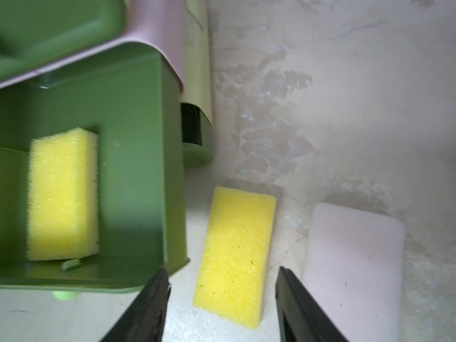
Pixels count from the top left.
Prompt: is the yellow sponge located at x=231, y=276 thinner than 110 mm across
Reply YES or NO.
Response: YES

Prompt: If I'm looking through this camera, how far away is the yellow sponge located at x=231, y=276? Roughly is fine.
Response: 209 mm

